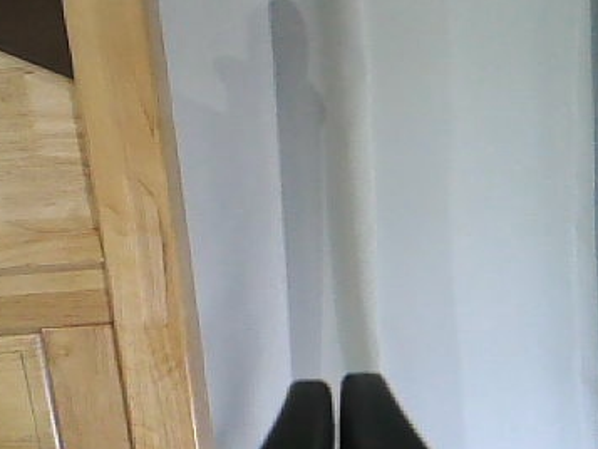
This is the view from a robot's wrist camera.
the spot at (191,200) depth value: 33.1 in
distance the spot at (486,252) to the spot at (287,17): 11.8 in
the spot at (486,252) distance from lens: 32.4 in
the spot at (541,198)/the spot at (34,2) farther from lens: the spot at (541,198)
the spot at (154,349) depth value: 28.9 in
